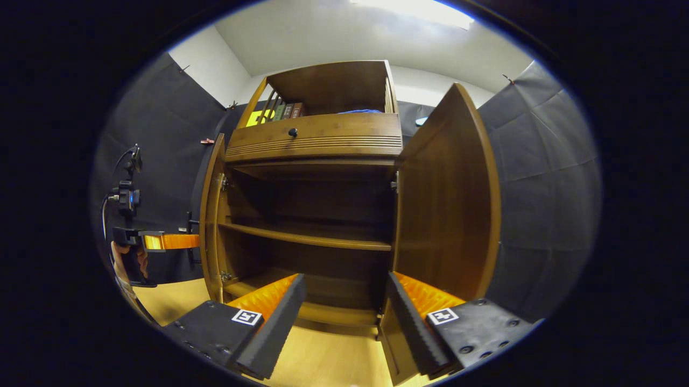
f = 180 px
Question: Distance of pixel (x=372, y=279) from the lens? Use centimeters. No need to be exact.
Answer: approximately 67 centimeters

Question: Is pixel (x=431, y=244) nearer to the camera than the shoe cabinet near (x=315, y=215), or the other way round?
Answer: pixel (x=431, y=244)

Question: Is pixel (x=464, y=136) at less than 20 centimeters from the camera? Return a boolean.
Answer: true

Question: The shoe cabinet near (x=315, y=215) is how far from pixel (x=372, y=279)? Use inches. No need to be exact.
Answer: approximately 16 inches

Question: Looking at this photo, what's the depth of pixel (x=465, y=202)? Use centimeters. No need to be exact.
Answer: approximately 13 centimeters

